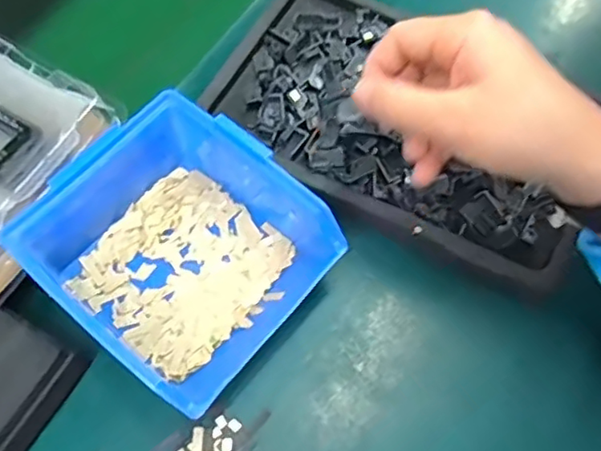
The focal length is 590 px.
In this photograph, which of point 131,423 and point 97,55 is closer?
point 131,423

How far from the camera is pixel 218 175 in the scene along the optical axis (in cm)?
38.1

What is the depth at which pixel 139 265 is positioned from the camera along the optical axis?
35.4cm

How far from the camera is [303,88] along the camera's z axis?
1.269ft

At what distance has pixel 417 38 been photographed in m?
0.28

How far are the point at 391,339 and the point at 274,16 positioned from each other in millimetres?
238

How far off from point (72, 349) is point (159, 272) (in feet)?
0.21

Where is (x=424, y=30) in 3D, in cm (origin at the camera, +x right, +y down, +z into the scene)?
(5.8, -9.1, 27.6)

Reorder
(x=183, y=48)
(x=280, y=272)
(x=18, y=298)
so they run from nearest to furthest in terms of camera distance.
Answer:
(x=18, y=298)
(x=280, y=272)
(x=183, y=48)

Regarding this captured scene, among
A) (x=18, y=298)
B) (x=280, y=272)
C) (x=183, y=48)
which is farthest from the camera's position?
(x=183, y=48)

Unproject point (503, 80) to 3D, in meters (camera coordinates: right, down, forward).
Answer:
(0.088, -0.063, 0.255)

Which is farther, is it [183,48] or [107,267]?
[183,48]

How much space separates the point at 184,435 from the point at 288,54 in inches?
9.82

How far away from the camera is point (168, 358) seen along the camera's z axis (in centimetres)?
32.9

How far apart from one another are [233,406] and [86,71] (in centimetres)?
55.0

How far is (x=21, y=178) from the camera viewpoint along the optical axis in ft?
1.06

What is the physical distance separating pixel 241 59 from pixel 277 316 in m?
0.18

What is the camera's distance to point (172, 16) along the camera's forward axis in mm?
707

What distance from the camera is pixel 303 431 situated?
323mm

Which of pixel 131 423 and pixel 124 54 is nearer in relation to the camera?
pixel 131 423

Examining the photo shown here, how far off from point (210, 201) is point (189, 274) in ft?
0.16

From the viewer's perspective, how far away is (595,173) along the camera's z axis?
25.1 cm

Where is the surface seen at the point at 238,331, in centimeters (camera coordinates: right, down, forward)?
(-3.4, 5.8, 33.0)
